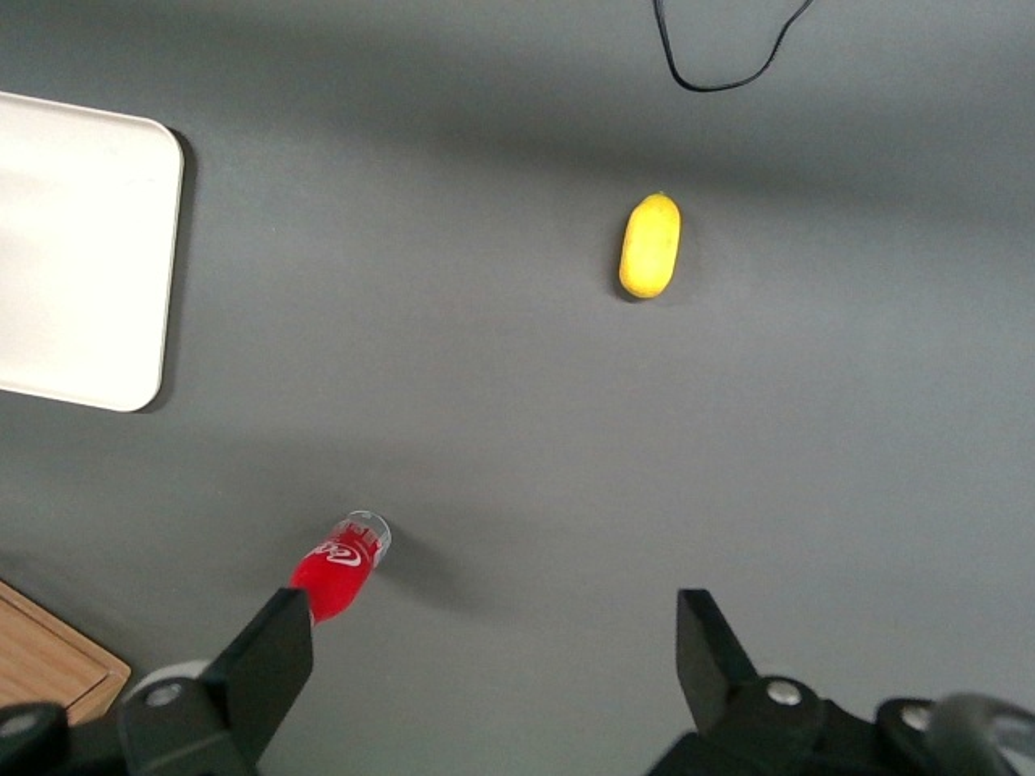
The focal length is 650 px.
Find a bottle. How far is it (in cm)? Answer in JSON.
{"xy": [337, 566], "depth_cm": 49.0}
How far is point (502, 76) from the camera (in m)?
0.542
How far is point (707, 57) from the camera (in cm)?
53.7
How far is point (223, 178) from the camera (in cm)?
56.2
